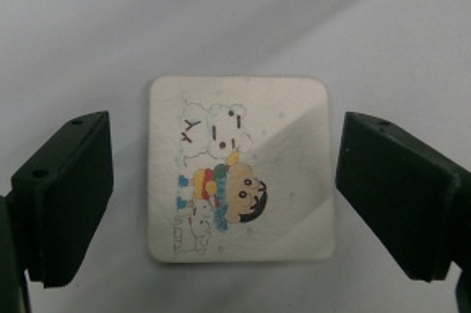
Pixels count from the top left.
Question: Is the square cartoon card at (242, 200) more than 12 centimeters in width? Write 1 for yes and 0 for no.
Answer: 0

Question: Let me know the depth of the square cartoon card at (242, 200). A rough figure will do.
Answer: 11 centimeters

